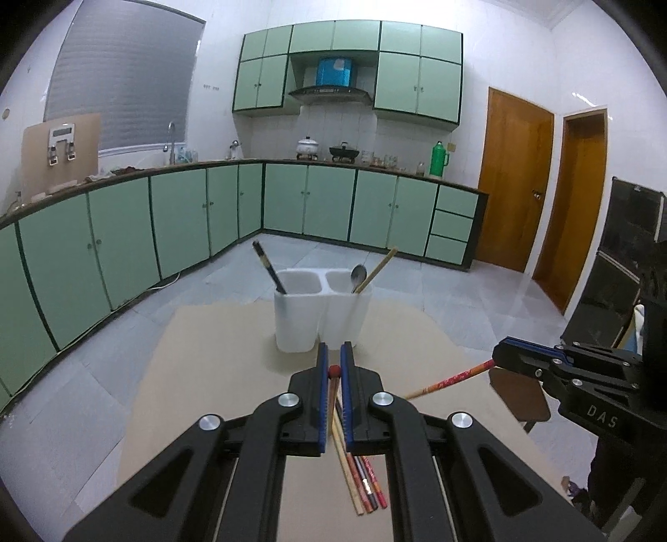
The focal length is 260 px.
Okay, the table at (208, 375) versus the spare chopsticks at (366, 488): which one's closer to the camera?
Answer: the spare chopsticks
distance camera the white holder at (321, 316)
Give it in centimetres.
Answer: 38.6 cm
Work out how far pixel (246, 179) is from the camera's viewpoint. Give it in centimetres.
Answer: 207.1 cm
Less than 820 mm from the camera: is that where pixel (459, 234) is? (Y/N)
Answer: N
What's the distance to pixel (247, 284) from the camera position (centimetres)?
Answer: 161.7 cm
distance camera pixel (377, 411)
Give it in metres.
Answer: 0.073 m
